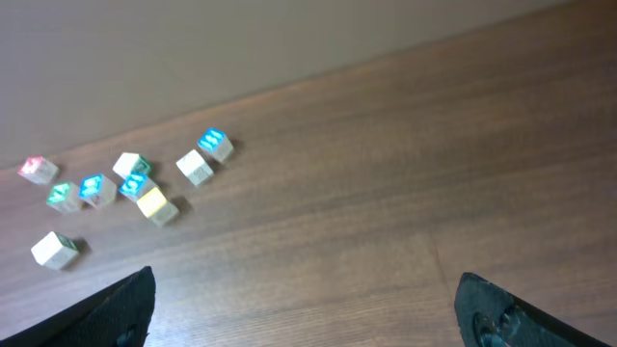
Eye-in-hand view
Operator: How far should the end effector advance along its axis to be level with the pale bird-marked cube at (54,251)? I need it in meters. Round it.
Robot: 0.23 meters.
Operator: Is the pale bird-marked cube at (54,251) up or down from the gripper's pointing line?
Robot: Down.
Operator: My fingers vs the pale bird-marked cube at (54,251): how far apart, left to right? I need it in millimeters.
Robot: Left: 304 millimeters.
